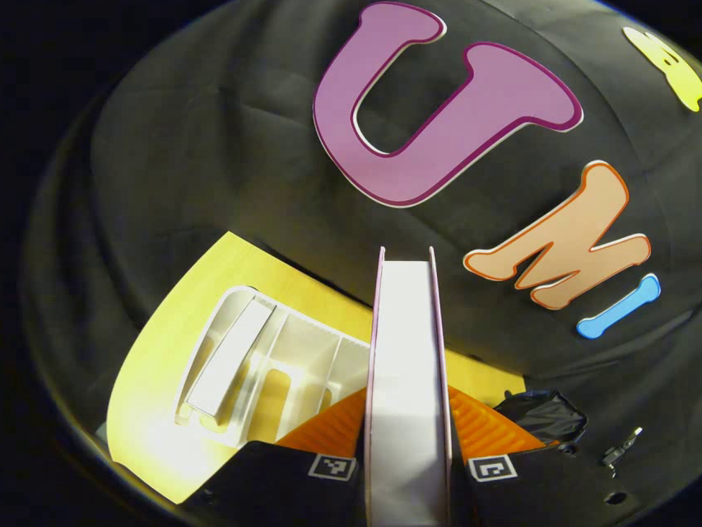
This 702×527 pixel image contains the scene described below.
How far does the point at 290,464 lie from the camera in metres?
0.059

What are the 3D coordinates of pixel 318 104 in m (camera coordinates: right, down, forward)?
(-0.059, -0.245, 0.301)

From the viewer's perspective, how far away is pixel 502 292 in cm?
45.7

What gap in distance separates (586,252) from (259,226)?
62.1 centimetres

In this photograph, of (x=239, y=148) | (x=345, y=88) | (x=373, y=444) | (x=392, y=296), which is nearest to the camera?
(x=373, y=444)

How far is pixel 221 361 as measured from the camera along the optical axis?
0.221 m

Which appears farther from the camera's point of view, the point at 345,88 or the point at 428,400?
the point at 345,88

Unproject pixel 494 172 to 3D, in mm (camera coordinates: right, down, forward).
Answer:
(191, -150, 308)

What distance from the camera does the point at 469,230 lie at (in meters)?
0.381

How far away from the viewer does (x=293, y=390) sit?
1.431ft

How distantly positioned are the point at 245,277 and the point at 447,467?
59.1 centimetres

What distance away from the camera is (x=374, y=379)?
0.108 m

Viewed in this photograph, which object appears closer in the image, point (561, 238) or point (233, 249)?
point (561, 238)

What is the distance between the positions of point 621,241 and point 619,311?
318 mm

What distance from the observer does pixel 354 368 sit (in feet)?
1.360

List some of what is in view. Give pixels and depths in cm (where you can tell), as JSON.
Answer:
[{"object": "yellow wooden tabletop", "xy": [157, 390]}, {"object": "white plastic slotted bookshelf", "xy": [271, 373], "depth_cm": 44.8}]

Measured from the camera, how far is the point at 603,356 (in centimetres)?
54.7
